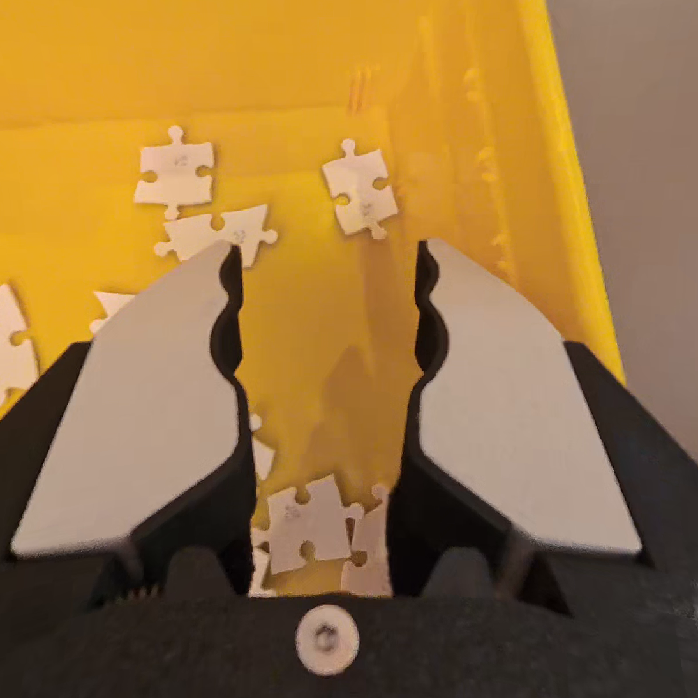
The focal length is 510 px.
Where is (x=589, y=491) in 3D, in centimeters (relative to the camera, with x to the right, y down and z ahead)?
(3.1, 1.7, 7.1)

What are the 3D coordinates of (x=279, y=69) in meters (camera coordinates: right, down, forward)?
(-0.025, -0.103, 0.174)

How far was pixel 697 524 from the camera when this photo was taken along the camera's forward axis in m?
0.068

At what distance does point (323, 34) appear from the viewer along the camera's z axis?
0.159 m

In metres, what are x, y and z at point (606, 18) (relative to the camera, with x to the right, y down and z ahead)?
(0.116, -0.151, 0.216)

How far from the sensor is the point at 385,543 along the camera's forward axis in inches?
7.54

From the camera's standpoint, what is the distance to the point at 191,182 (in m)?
0.191

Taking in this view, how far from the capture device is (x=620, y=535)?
6.6 centimetres

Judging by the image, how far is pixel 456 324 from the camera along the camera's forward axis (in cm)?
9.6

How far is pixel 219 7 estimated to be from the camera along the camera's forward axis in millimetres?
144

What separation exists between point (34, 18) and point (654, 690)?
0.651ft

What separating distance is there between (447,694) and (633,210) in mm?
215

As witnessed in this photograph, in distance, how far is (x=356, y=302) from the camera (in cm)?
19.7

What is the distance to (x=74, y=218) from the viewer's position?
0.189m
